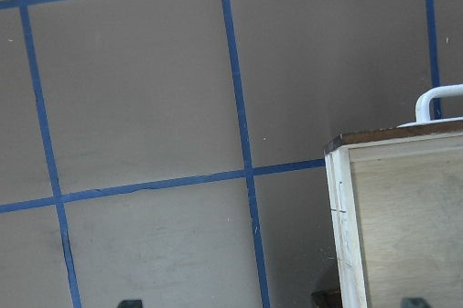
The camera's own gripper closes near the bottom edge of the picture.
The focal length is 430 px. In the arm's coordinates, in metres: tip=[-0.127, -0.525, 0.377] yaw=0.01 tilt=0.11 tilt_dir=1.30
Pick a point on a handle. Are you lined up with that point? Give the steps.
Handle: at (451, 89)
Going straight down, the gripper lands at: (247, 200)
Offset right in the picture: about 0.180 m
Offset up in the picture: about 0.111 m
Picture right, in the arm's axes = (cos(yaw), sin(yaw)) = (cos(0.01), sin(0.01)) = (1.000, 0.010)
Picture up, in the arm's axes = (-sin(yaw), cos(yaw)) = (-0.010, 1.000)
Move = offset right * picture right + offset up * picture up = 0.180 * (1.000, 0.010) + 0.111 * (-0.010, 1.000) = (0.179, 0.113) m
Target = tip + move = (-0.127, -0.525) + (0.179, 0.113) = (0.052, -0.412) m
Distance to move = sqrt(0.179^2 + 0.113^2) = 0.212 m
Lined up (within 0.02 m)? 0.212 >= 0.02, so no
